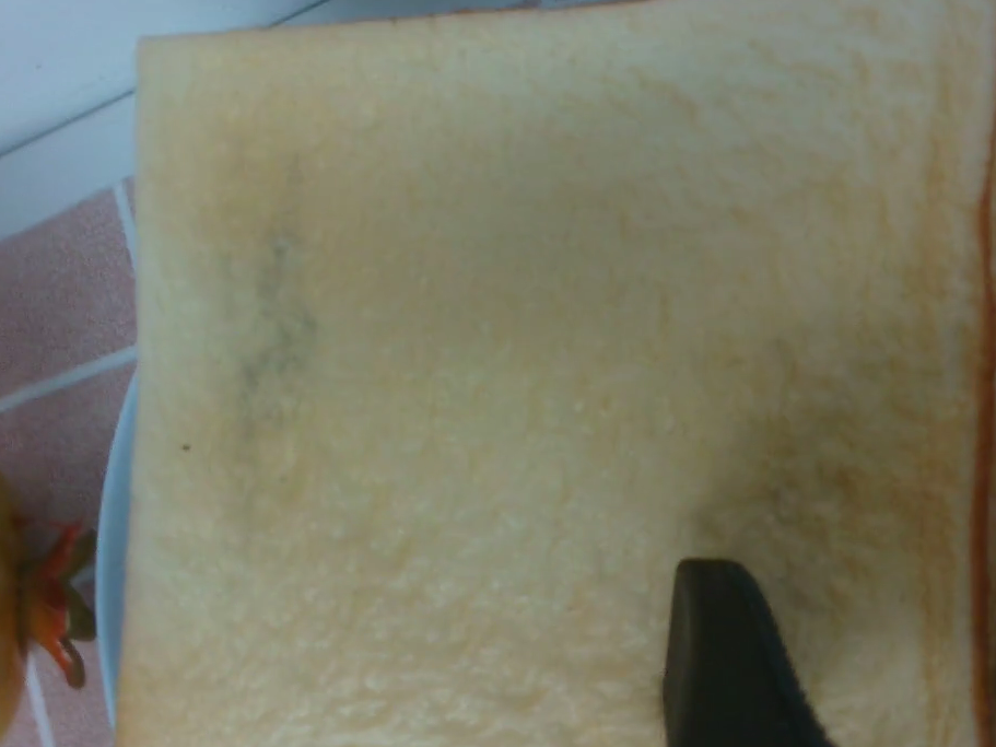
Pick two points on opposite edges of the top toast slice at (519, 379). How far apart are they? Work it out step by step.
Actual size: about 10.8 cm
Opposite edges: (140, 380), (992, 378)
Size in pixels = sqrt((992 - 140)^2 + (380 - 378)^2) = 852 px
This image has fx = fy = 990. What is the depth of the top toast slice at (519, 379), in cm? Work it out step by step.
Depth = focal length * actual size / size in pixels = 990 * 10.8 / 852 = 12.5 cm
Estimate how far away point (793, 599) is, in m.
0.115
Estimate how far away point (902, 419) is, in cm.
11.2
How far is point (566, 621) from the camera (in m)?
0.124
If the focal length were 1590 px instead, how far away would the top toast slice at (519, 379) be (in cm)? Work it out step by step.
Depth = focal length * actual size / size in pixels = 1590 * 10.8 / 852 = 20.2 cm
